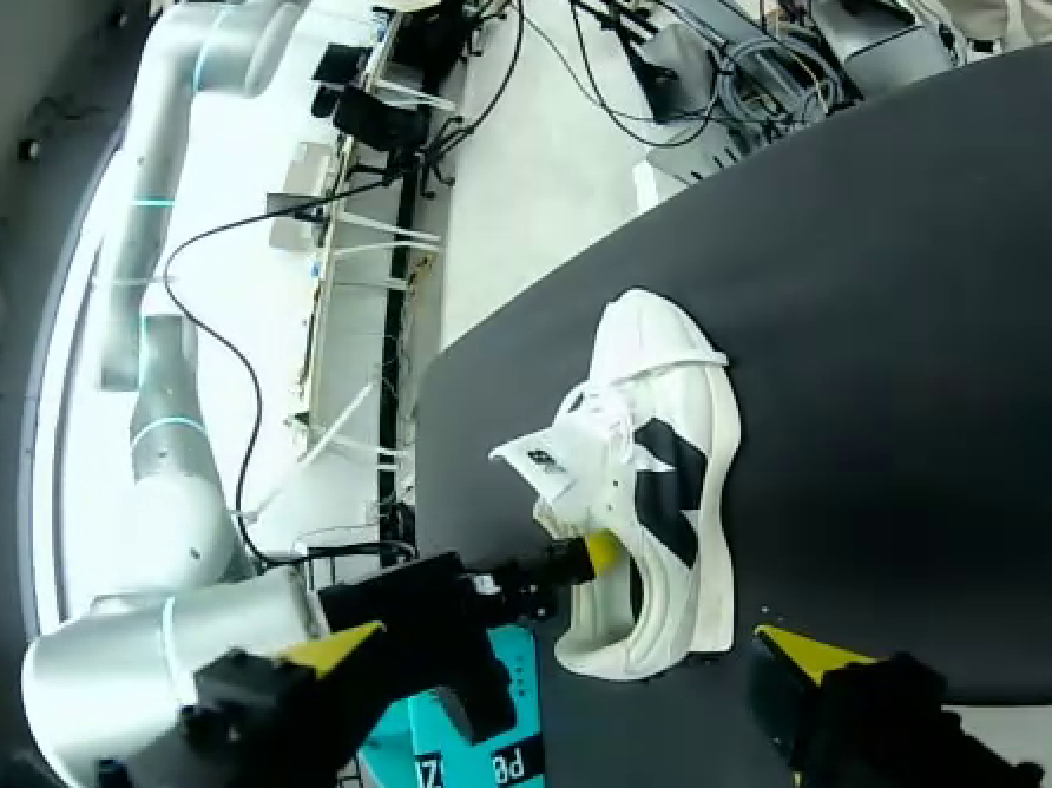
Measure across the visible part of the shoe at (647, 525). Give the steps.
True size ≈ 22.9 cm
Endpoints: (592, 356), (689, 652)
Size in pixels = √((689 - 592)² + (652 - 356)²) = 311 px
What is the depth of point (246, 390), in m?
2.760
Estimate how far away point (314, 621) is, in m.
0.210
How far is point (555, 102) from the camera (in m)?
1.975
